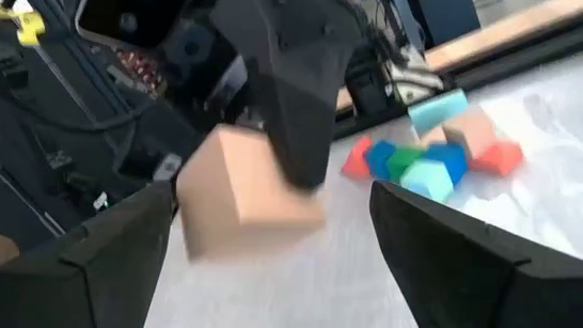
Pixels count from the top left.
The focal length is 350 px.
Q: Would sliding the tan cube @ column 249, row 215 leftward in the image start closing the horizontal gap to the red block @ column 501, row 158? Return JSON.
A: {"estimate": "no"}
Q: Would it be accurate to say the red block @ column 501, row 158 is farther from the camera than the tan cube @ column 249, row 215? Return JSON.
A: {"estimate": "yes"}
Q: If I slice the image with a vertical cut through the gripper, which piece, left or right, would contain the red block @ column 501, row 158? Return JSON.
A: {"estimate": "right"}
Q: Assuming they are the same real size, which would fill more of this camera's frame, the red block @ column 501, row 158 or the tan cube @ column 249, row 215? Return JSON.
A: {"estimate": "the tan cube"}
